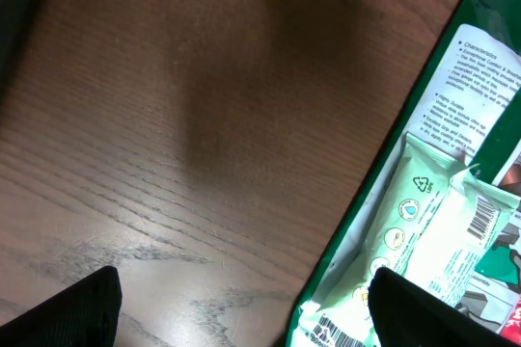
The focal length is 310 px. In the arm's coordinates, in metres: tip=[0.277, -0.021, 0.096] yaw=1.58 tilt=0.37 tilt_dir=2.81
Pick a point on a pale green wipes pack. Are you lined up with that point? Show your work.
Pale green wipes pack: at (445, 212)
Spot straight below the gripper: (219, 208)
Gap right in the picture ≈ 0.130 m
Gap up in the picture ≈ 0.002 m
Picture right, in the arm's axes = (cos(yaw), sin(yaw)) = (cos(1.58), sin(1.58)) = (-0.009, 1.000)
Picture up, in the arm's axes = (-sin(yaw), cos(yaw)) = (-1.000, -0.009)
Move = gap right × picture right + gap up × picture up = 0.130 × (-0.009, 1.000) + 0.002 × (-1.000, -0.009) = (-0.003, 0.130) m
Target = tip + move = (0.277, -0.021) + (-0.003, 0.130) = (0.274, 0.109) m
Length of the move = √((-0.003)² + 0.130²) = 0.130 m
Lined up (within 0.02 m)? 0.130 ≥ 0.02, so no
